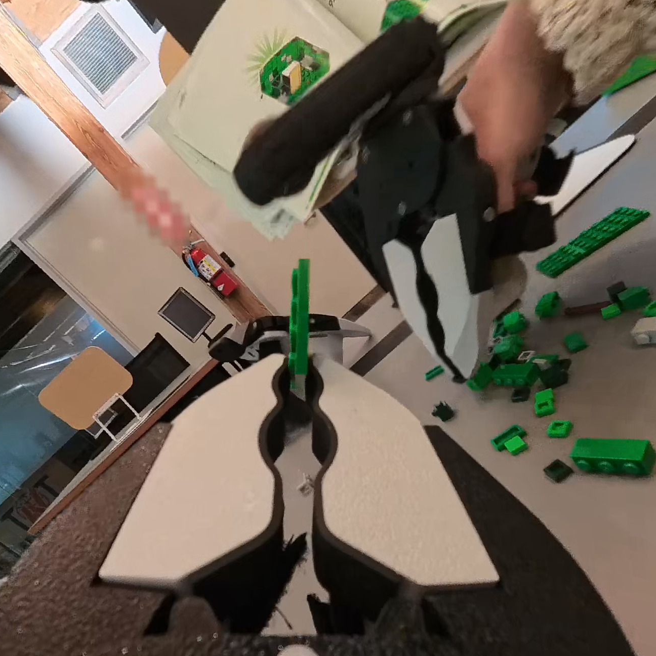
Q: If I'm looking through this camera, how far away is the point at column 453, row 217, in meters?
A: 0.217m
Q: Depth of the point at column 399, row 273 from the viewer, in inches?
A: 10.4in
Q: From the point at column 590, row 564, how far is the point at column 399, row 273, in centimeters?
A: 17.7cm
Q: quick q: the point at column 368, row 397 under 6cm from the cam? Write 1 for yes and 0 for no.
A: 0
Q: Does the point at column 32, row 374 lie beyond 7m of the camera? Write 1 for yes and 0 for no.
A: 0
